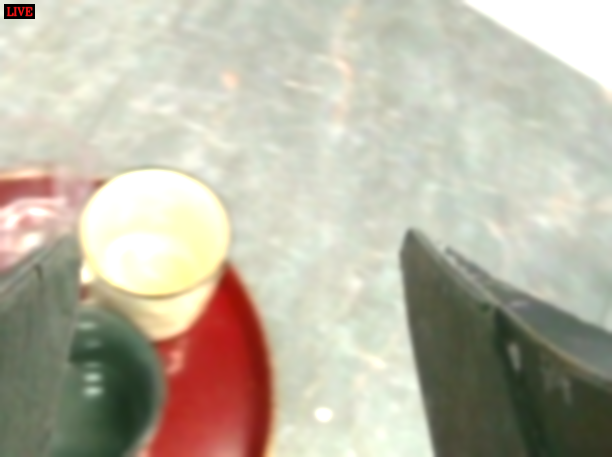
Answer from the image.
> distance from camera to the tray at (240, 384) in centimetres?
Approximately 43.4 centimeters.
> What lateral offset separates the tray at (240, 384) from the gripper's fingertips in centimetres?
Left by 0.4 centimeters.
